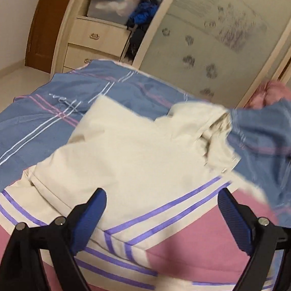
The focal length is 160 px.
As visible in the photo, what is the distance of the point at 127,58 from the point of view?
0.89 meters

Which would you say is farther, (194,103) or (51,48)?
(51,48)

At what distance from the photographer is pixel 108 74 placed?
1.858ft

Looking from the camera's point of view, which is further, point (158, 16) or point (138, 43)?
point (138, 43)

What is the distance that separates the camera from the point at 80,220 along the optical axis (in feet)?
0.25

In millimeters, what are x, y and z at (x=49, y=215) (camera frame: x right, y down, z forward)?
(-117, 83, 150)

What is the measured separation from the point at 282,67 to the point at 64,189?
4.423 ft

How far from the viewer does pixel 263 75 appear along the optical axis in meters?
0.76

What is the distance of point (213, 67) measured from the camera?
81.4 cm

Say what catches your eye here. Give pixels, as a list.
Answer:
- brown wooden door (43, 27)

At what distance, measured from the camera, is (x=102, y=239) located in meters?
0.14

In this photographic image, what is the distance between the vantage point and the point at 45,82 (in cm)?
123.2

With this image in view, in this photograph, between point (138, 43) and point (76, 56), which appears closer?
point (138, 43)

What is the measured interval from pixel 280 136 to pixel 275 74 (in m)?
0.63

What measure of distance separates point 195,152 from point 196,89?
0.72 metres

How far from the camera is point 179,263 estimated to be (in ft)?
0.47

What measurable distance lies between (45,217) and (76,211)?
0.11 m

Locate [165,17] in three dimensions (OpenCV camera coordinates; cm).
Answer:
(9.3, -71.8, 65.8)
